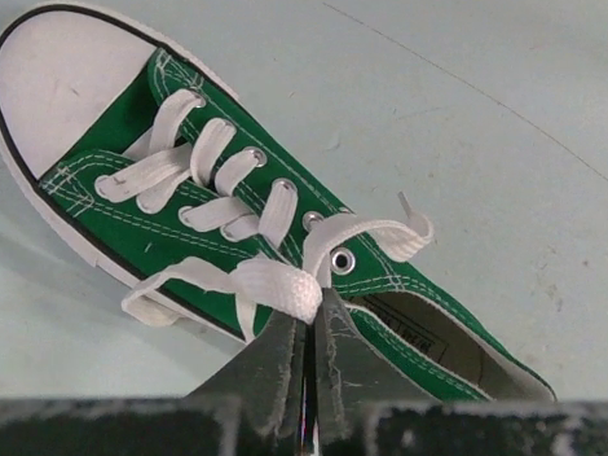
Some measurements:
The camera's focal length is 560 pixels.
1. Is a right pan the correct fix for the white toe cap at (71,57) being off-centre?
no
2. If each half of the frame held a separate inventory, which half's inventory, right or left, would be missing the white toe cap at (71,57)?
right
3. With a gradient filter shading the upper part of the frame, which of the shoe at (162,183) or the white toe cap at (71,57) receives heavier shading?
the white toe cap
